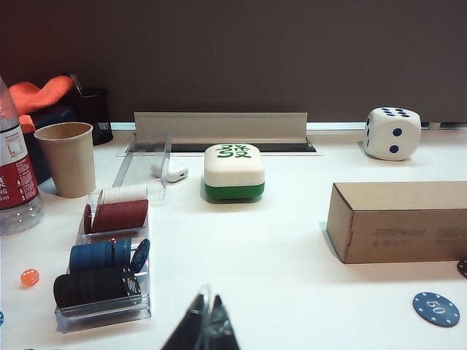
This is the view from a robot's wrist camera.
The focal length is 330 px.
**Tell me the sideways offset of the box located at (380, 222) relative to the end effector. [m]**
0.151 meters right

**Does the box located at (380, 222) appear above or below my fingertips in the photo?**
above

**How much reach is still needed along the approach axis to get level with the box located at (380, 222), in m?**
roughly 0.211 meters

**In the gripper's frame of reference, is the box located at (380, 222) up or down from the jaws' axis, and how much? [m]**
0.127 meters down

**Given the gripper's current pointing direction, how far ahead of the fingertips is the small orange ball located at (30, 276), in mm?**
roughly 172 millimeters

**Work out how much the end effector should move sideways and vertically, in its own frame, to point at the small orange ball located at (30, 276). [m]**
0.199 meters left, 0.167 meters down

